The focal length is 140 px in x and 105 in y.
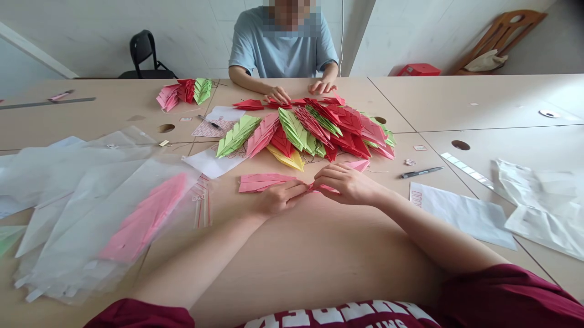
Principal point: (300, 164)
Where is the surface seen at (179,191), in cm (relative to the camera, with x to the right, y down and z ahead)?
(-26.8, 8.0, 31.8)

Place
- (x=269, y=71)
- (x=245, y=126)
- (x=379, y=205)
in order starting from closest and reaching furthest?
(x=379, y=205) < (x=245, y=126) < (x=269, y=71)

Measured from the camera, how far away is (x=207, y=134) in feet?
1.47

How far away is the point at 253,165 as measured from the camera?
38.0 cm

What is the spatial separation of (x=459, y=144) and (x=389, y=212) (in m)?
0.46

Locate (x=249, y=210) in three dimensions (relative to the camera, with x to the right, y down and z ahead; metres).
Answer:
(-0.097, 0.117, 0.270)

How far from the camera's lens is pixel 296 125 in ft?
1.32

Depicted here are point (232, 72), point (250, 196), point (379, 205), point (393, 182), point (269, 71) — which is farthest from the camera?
point (269, 71)

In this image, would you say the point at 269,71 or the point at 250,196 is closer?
the point at 250,196

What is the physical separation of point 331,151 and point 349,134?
0.07 meters

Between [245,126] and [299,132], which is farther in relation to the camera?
[245,126]

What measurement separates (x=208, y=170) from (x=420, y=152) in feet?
1.97

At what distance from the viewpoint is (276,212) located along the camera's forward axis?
26.6cm

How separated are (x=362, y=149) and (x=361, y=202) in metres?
0.20

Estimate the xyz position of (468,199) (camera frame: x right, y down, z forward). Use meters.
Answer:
(0.411, 0.116, 0.352)

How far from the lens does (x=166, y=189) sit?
1.035 ft

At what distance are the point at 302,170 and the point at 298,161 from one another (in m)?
0.03

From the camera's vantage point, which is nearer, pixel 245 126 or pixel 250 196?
pixel 250 196

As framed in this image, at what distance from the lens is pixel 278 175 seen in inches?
13.55

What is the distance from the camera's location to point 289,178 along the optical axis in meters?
0.34

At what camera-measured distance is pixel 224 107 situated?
1.720 ft

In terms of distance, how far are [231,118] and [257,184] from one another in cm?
33.9

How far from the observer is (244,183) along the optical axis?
0.34 m
